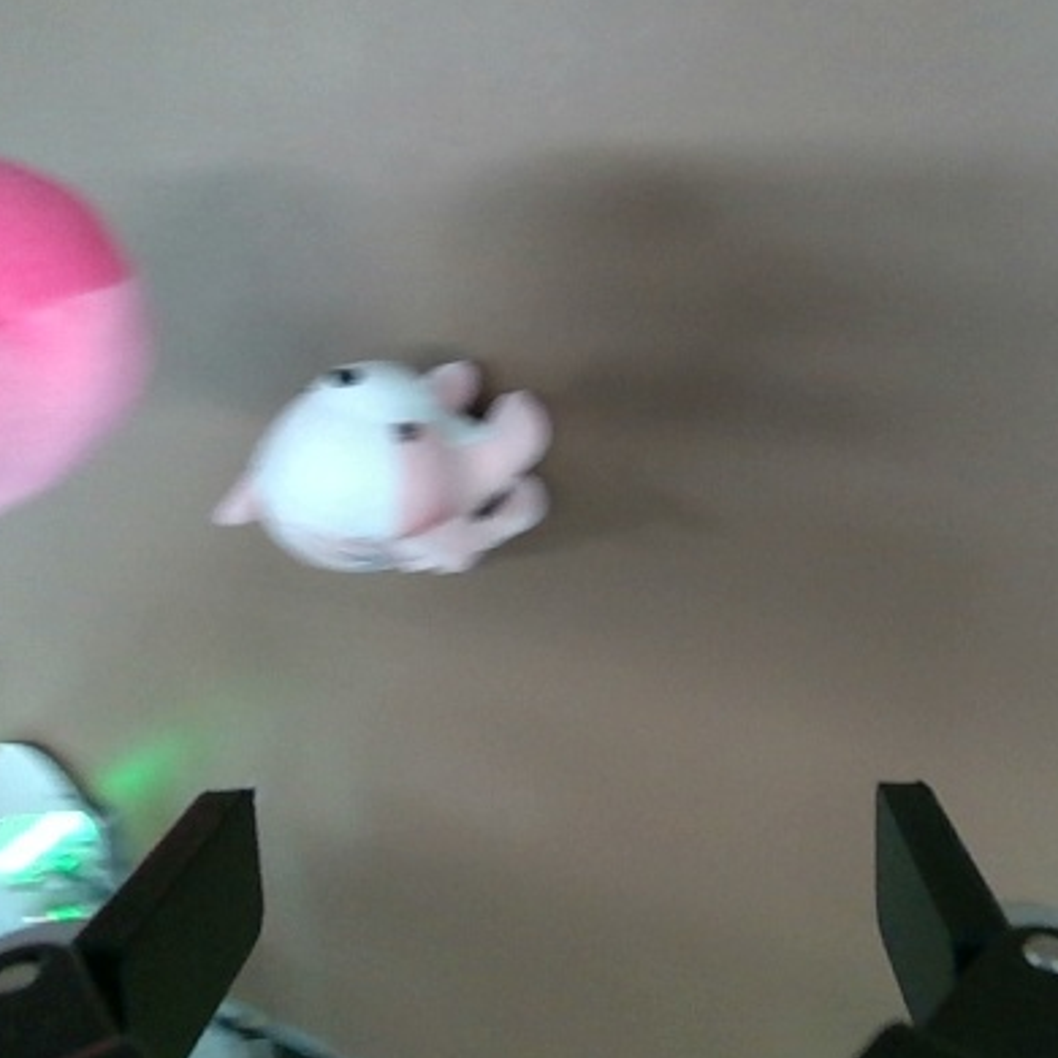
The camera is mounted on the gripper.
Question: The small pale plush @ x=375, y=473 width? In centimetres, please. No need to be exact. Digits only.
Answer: 11

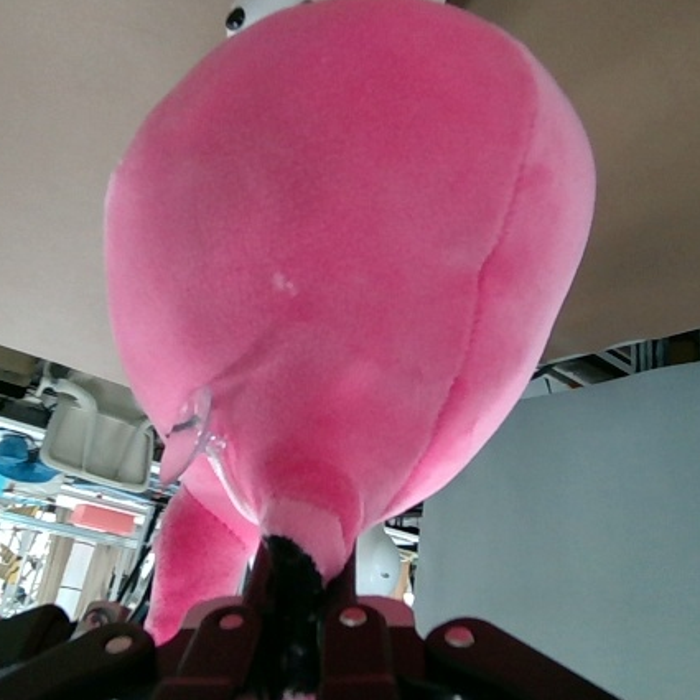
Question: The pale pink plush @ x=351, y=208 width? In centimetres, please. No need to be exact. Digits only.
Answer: 12

